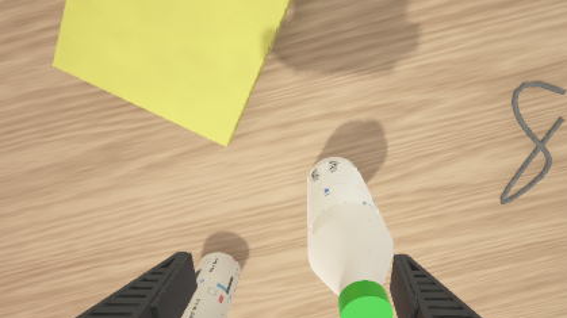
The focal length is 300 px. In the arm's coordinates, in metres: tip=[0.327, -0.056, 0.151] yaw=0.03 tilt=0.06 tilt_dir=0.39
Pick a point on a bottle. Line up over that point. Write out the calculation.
Bottle: at (349, 244)
Where the gripper would land: (300, 134)
Error right in the picture ≈ 0.034 m
Error up in the picture ≈ -0.037 m
Picture right, in the arm's axes = (cos(yaw), sin(yaw)) = (cos(0.03), sin(0.03)) = (1.000, 0.030)
Picture up, in the arm's axes = (-sin(yaw), cos(yaw)) = (-0.030, 1.000)
Move = error right · picture right + error up · picture up = 0.034 · (1.000, 0.030) + (-0.037) · (-0.030, 1.000) = (0.035, -0.036) m
Goal = tip + move = (0.327, -0.056) + (0.035, -0.036) = (0.362, -0.092) m
Distance to move = √(0.035² + (-0.036)²) = 0.050 m
Lined up to begin with (within 0.02 m)? 0.050 ≥ 0.02, so no
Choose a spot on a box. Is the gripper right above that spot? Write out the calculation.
Box: at (176, 18)
Where the gripper would land: (300, 134)
Error right in the picture ≈ -0.107 m
Error up in the picture ≈ 0.107 m
Picture right, in the arm's axes = (cos(yaw), sin(yaw)) = (cos(0.03), sin(0.03)) = (1.000, 0.030)
Picture up, in the arm's axes = (-sin(yaw), cos(yaw)) = (-0.030, 1.000)
Move = error right · picture right + error up · picture up = -0.107 · (1.000, 0.030) + 0.107 · (-0.030, 1.000) = (-0.110, 0.104) m
Goal = tip + move = (0.327, -0.056) + (-0.110, 0.104) = (0.217, 0.048) m
Distance to move = √((-0.110)² + 0.104²) = 0.151 m
Lined up (within 0.02 m)? 0.151 ≥ 0.02, so no
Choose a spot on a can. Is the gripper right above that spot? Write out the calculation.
Can: at (211, 294)
Where the gripper would land: (300, 134)
Error right in the picture ≈ -0.093 m
Error up in the picture ≈ -0.151 m
Picture right, in the arm's axes = (cos(yaw), sin(yaw)) = (cos(0.03), sin(0.03)) = (1.000, 0.030)
Picture up, in the arm's axes = (-sin(yaw), cos(yaw)) = (-0.030, 1.000)
Move = error right · picture right + error up · picture up = -0.093 · (1.000, 0.030) + (-0.151) · (-0.030, 1.000) = (-0.088, -0.154) m
Goal = tip + move = (0.327, -0.056) + (-0.088, -0.154) = (0.239, -0.210) m
Distance to move = √((-0.088)² + (-0.154)²) = 0.177 m
Lined up (within 0.02 m)? 0.177 ≥ 0.02, so no
